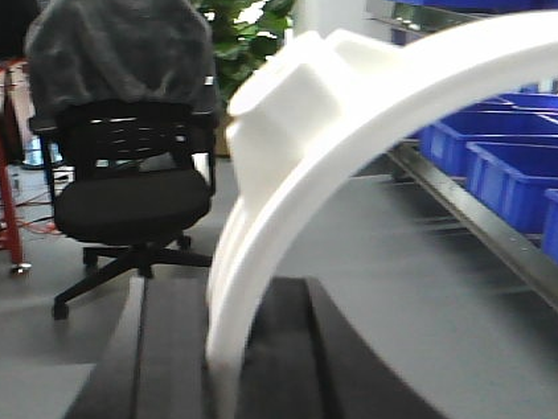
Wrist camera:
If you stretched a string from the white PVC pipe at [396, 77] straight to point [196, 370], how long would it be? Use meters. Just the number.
0.05
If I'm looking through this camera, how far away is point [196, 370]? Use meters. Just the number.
0.09
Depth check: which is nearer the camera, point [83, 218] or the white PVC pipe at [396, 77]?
white PVC pipe at [396, 77]
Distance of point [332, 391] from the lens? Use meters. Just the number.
0.08
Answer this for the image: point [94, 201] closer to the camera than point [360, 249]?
yes
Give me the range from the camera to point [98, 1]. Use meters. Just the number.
2.13
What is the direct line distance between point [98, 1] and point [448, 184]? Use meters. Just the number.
1.30
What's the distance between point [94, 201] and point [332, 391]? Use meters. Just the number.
2.03
